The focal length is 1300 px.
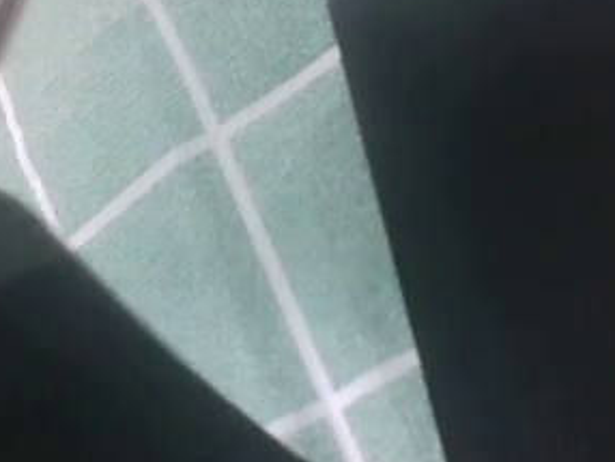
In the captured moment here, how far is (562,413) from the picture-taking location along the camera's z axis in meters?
0.14

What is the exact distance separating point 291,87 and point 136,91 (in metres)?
0.04

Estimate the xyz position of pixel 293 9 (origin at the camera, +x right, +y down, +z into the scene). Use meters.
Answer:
(-0.002, -0.039, 0.229)

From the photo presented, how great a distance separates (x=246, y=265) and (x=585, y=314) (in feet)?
0.32

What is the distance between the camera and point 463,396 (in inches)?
5.75

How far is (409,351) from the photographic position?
0.675 ft

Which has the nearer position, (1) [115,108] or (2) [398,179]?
(2) [398,179]

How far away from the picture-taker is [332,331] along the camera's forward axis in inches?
8.45

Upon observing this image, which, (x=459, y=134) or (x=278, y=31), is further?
(x=278, y=31)

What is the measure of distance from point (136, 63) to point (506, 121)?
0.12m

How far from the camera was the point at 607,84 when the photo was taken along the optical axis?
14.0cm

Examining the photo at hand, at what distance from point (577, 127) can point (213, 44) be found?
11.0 centimetres

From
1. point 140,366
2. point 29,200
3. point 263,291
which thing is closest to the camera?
point 140,366

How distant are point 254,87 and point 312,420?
0.06 metres

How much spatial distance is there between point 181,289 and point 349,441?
1.77 inches

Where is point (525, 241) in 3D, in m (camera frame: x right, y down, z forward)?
(0.024, 0.001, 0.143)

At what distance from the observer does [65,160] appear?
256mm

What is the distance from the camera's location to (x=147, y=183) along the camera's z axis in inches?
9.56

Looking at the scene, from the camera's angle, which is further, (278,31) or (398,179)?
(278,31)

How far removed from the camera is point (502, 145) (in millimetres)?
146

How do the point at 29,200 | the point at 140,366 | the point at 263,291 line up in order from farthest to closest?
1. the point at 29,200
2. the point at 263,291
3. the point at 140,366

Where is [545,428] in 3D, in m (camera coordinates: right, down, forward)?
(0.026, 0.021, 0.140)

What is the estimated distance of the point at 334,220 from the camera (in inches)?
8.57
